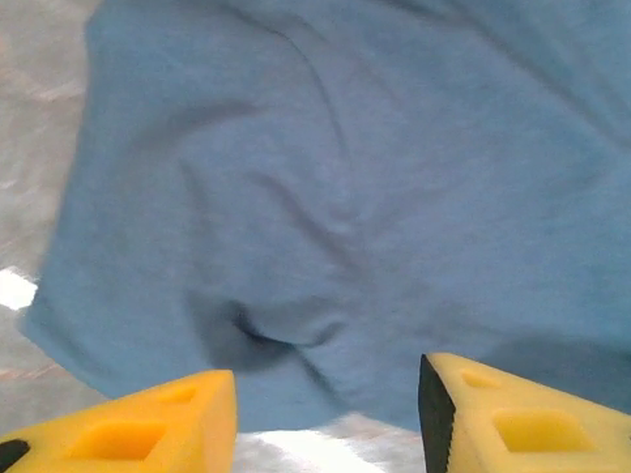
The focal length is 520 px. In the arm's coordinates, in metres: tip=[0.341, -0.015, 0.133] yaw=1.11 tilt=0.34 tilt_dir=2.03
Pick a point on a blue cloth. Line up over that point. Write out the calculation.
Blue cloth: pixel (406, 118)
Going straight down, the gripper lands at: (268, 225)
Gap right in the image ≈ 0.059 m
Gap up in the image ≈ 0.041 m
Image right, in the arm's axes = (cos(yaw), sin(yaw)) = (cos(1.11), sin(1.11)) = (0.445, 0.896)
Image up, in the arm's axes = (-sin(yaw), cos(yaw)) = (-0.896, 0.445)
Move = gap right * image right + gap up * image up = 0.059 * (0.445, 0.896) + 0.041 * (-0.896, 0.445) = (-0.010, 0.071) m
New position = tip + move = (0.341, -0.015) + (-0.010, 0.071) = (0.331, 0.056) m
Length of the move = sqrt((-0.010)^2 + 0.071^2) = 0.072 m
Lined up already (within 0.02 m)? 0.072 >= 0.02, so no
